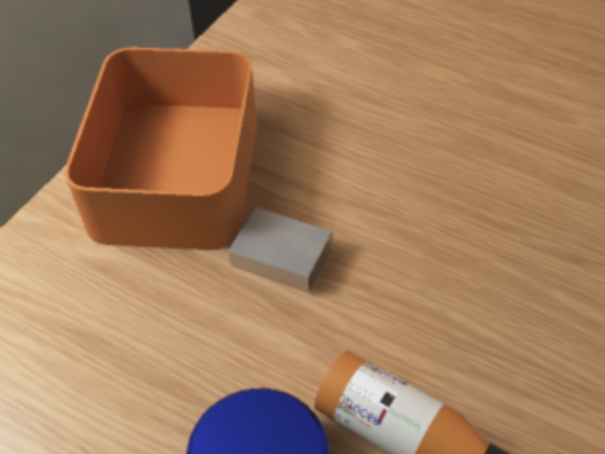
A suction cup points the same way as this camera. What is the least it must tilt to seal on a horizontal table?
39°
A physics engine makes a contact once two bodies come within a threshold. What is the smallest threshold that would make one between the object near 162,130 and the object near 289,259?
0.3 inches
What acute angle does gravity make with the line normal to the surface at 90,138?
90°
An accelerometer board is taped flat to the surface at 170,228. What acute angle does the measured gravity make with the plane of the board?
0°
